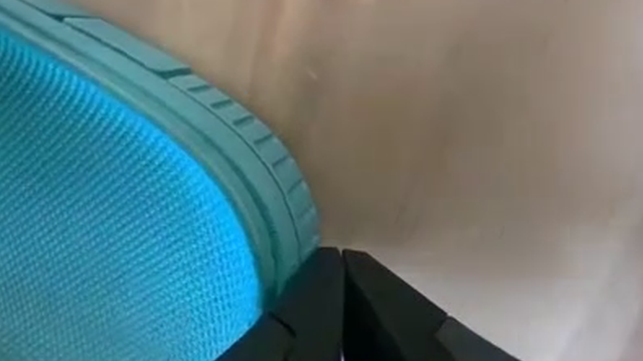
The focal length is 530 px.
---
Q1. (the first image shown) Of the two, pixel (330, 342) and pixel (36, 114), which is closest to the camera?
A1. pixel (330, 342)

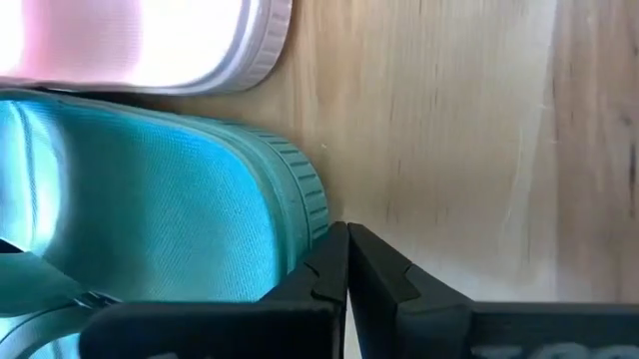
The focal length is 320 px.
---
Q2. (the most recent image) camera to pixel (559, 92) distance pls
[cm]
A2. 9.0

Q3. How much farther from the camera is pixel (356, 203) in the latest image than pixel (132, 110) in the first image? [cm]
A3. 2.1

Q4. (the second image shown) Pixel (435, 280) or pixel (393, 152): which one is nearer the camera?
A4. pixel (435, 280)

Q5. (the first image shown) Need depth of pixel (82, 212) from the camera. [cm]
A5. 11.6

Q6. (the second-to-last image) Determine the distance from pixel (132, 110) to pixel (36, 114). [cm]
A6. 2.5

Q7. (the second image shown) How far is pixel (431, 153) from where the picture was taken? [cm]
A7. 10.9

